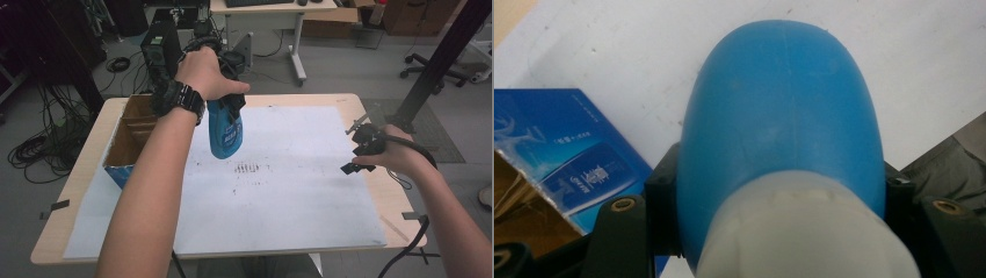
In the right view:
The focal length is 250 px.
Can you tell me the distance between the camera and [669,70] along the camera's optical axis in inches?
13.74

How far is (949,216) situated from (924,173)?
504 mm

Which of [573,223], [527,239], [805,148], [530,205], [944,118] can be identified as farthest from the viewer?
[944,118]

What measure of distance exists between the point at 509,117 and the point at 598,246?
249 mm

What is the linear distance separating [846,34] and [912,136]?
173mm

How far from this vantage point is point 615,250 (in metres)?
0.062

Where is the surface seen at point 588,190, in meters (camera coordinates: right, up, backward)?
(-0.153, -0.052, -0.252)

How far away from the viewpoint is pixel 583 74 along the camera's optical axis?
354 millimetres

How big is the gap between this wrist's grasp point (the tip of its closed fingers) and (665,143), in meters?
0.284

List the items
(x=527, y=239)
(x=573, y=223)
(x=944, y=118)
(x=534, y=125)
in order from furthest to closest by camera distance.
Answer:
(x=944, y=118) > (x=527, y=239) > (x=534, y=125) > (x=573, y=223)

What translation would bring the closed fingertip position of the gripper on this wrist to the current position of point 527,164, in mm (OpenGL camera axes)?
(-193, -15, -101)

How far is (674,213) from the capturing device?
8.8 cm

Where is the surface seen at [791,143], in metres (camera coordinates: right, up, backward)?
(0.015, -0.001, -0.076)

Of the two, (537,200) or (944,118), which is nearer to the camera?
(537,200)

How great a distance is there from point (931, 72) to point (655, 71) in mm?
377

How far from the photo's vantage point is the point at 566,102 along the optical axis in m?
0.313

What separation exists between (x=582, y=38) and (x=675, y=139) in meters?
0.187

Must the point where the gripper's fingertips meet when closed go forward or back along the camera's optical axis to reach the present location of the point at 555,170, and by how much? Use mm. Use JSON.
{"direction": "forward", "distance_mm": 120}

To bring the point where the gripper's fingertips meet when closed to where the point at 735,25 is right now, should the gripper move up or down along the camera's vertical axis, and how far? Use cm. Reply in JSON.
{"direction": "up", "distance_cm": 15.9}

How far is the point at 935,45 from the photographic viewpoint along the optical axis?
33.0 centimetres

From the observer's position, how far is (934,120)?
0.351 meters

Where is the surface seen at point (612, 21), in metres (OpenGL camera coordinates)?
(-0.172, 0.160, -0.339)

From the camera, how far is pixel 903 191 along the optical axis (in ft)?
0.283

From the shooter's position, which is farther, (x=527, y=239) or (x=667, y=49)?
(x=667, y=49)

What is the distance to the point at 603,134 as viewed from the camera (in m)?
0.334

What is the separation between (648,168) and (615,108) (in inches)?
3.89

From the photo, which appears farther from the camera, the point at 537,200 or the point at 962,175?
the point at 962,175
